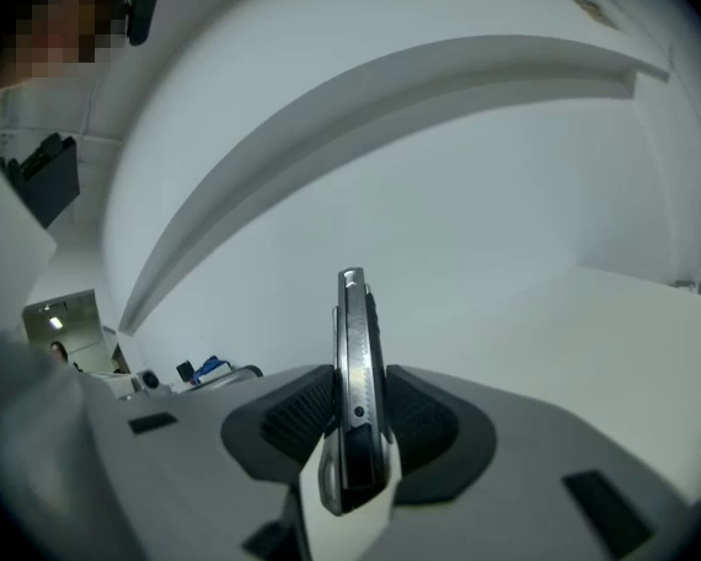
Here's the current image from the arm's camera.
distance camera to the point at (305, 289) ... 616 mm
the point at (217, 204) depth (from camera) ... 631 mm
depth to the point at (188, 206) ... 536 mm
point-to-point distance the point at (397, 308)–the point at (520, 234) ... 439 mm
